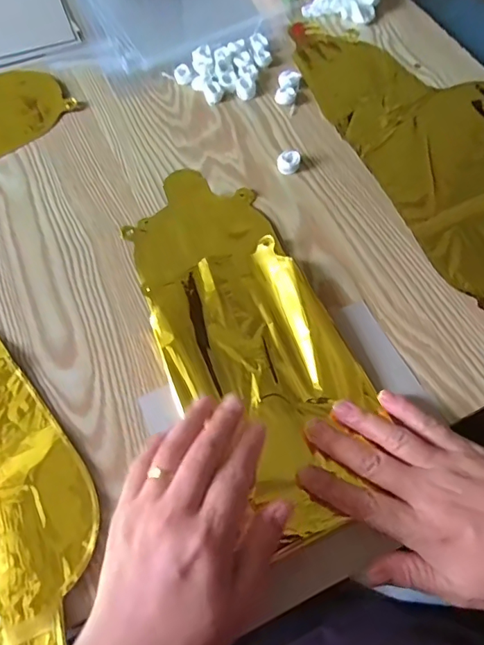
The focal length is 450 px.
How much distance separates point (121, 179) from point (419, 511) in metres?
0.367

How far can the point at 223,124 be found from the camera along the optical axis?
458 millimetres

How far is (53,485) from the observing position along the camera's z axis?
30.5 centimetres

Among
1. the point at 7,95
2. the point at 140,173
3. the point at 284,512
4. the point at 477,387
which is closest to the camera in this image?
the point at 284,512

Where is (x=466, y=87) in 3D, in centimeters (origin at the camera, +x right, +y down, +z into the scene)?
(23.4, -24.5, 47.4)

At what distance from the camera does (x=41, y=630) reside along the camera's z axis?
26.3cm

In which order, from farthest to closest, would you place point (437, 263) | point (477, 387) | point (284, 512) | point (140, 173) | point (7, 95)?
point (7, 95), point (140, 173), point (437, 263), point (477, 387), point (284, 512)

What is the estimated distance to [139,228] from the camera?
40.1cm

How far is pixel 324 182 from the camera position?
42.2 centimetres

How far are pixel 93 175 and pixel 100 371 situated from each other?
7.88 inches

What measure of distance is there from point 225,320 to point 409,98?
0.317m

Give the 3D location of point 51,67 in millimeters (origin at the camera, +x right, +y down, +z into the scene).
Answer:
(-209, -280, 499)

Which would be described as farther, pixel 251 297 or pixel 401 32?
pixel 401 32

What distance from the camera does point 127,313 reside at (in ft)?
1.199

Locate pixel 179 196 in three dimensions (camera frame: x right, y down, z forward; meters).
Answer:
(-0.058, -0.116, 0.419)

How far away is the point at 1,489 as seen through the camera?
0.992 feet

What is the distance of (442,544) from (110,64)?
21.23 inches

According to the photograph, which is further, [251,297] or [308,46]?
[308,46]

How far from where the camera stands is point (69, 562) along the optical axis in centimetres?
28.0

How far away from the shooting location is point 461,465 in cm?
27.7

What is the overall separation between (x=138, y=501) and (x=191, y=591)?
5.5cm

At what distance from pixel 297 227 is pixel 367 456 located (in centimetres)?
20.4

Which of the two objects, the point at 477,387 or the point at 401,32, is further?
the point at 401,32
